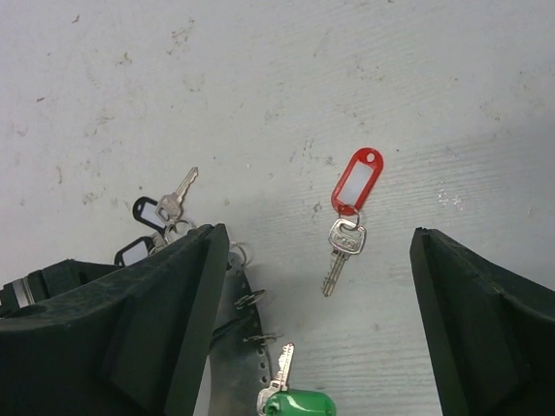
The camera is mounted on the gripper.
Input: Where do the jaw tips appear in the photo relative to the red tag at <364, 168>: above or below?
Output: Below.
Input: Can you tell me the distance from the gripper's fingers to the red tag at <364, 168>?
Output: 14.2 cm.
